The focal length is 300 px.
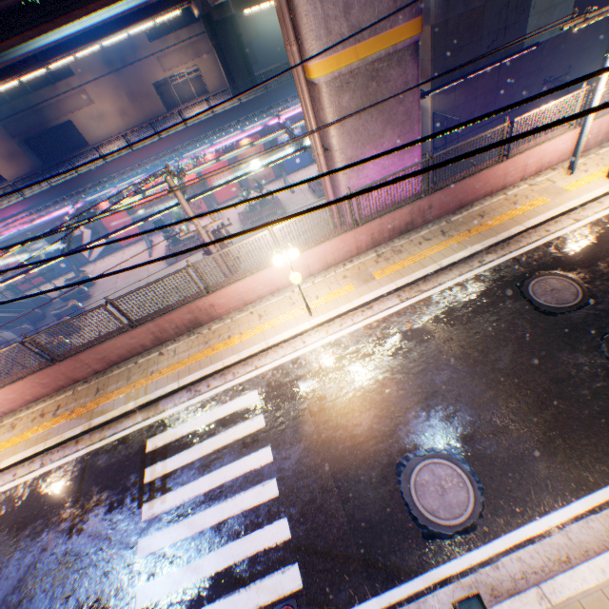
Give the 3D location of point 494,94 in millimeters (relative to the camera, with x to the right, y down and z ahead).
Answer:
(12284, -13577, 19703)

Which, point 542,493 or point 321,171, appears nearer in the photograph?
point 542,493

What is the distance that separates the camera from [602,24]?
18.9m

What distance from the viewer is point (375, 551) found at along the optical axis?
5238 mm

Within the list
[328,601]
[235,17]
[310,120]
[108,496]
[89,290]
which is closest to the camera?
[328,601]

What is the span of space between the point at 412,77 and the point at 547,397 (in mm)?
8948

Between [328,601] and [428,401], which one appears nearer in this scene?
[328,601]

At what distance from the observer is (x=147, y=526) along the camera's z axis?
6586mm

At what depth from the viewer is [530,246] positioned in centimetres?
864

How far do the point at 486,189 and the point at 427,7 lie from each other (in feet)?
42.8

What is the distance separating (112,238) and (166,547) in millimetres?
30523

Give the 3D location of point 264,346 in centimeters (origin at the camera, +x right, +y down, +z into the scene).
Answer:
(-116, 122, 874)

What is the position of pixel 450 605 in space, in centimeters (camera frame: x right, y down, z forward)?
(219, 452, 457)

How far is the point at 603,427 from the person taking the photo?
17.9 feet

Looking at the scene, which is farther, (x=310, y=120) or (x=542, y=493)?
(x=310, y=120)

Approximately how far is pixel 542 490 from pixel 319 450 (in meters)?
3.98

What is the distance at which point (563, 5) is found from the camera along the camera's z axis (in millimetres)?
17578

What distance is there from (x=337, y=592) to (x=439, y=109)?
23575 mm

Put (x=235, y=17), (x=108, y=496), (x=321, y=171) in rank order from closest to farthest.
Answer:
(x=108, y=496)
(x=321, y=171)
(x=235, y=17)

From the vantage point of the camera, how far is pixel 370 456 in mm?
6246

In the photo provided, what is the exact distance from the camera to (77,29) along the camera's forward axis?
1257 centimetres

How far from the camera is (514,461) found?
5512 millimetres

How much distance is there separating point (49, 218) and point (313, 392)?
77.8 feet
